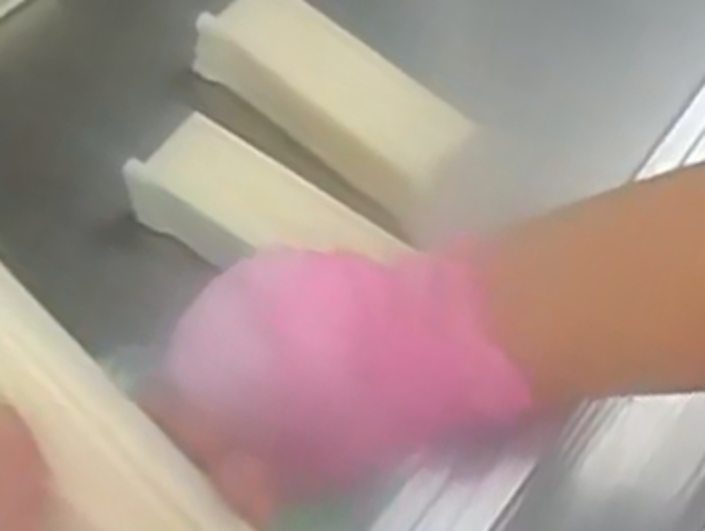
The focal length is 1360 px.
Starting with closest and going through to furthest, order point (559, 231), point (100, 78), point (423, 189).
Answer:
point (559, 231)
point (423, 189)
point (100, 78)

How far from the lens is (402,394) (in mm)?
388

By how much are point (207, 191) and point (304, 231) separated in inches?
1.77

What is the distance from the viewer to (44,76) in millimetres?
644

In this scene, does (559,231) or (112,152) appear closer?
(559,231)

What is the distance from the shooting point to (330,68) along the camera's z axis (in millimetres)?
599

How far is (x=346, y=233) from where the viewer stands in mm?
544

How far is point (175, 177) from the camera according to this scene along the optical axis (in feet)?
1.833

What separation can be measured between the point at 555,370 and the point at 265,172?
0.206m

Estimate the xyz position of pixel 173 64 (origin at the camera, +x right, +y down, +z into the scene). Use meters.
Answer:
(-0.088, -0.099, 0.664)

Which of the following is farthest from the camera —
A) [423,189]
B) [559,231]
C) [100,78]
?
[100,78]

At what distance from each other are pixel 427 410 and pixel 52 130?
311mm

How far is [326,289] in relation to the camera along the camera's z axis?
1.338 ft

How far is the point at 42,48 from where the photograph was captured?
0.649 metres

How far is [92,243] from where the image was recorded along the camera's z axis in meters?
0.602

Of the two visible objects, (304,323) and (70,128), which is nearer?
(304,323)

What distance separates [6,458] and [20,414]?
0.011 m

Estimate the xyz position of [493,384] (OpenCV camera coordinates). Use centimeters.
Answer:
(3.9, 3.3, 38.8)

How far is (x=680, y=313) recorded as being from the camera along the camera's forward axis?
370 mm

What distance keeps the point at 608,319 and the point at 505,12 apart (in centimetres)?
35.8

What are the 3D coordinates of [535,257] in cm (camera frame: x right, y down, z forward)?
(4.9, -0.2, 37.1)

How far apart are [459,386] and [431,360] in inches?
0.41

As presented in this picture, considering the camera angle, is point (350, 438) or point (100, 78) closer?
point (350, 438)
